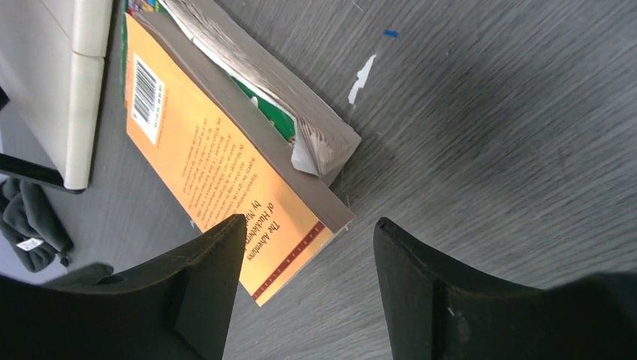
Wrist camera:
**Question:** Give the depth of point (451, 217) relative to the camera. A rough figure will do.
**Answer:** about 17 cm

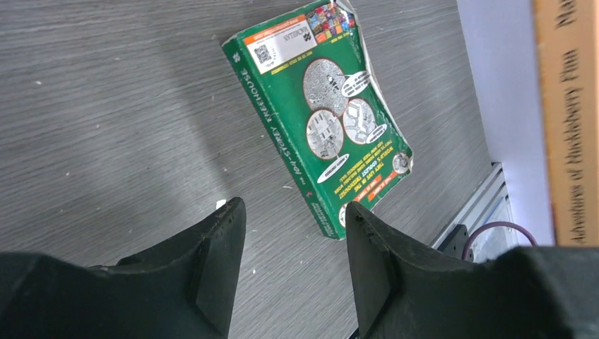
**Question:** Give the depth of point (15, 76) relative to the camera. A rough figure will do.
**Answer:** about 16 cm

